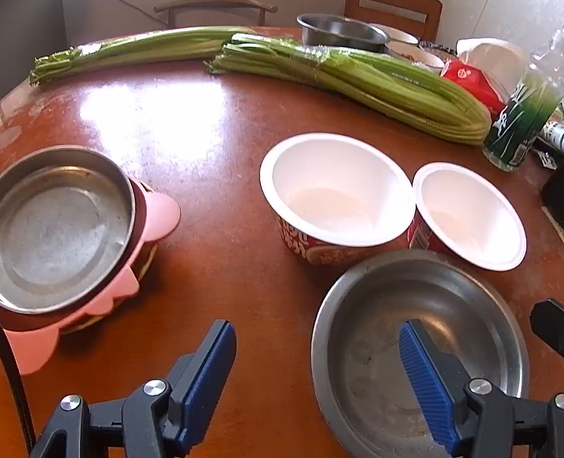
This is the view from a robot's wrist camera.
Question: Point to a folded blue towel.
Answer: Not in the image.

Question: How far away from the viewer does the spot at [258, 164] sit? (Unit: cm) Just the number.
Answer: 29.0

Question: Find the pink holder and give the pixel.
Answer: [161, 217]

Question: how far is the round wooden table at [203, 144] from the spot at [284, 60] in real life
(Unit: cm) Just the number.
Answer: 18.4

